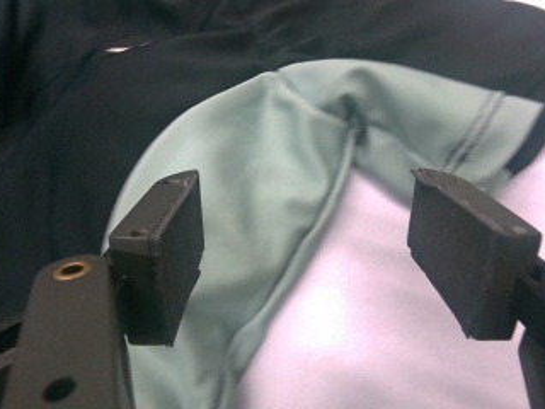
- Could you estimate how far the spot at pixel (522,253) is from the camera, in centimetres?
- 7 cm
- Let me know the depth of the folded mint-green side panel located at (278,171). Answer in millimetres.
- 136 mm
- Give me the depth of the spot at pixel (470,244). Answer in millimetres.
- 76 mm
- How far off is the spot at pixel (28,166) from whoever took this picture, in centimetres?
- 14 cm
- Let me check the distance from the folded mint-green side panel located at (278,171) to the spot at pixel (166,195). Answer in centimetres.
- 6 cm
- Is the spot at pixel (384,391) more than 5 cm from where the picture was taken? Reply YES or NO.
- YES
